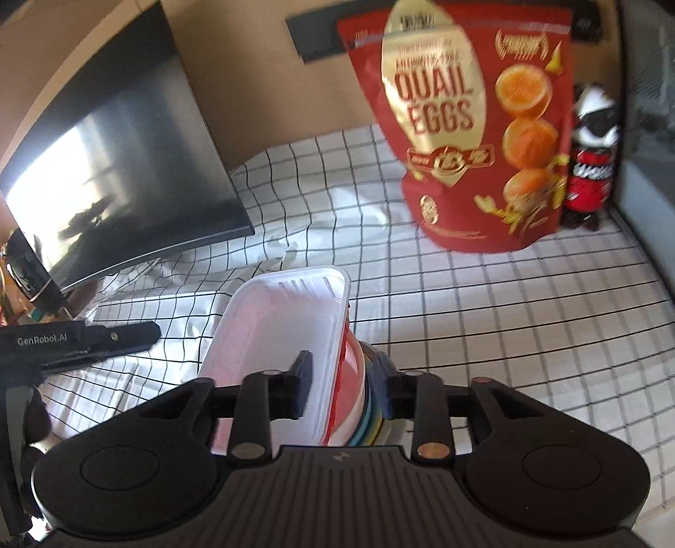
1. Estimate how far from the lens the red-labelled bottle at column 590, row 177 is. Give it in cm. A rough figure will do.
I'd estimate 33 cm.
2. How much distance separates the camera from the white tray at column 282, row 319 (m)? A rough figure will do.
Maybe 0.29 m.
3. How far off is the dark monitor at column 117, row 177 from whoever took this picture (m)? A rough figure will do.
The camera is 0.44 m from the dark monitor at column 117, row 177.
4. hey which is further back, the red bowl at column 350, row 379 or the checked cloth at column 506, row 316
The checked cloth is farther.
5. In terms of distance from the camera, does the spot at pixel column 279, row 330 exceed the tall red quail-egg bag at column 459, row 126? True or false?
false
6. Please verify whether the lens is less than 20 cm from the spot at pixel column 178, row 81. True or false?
false
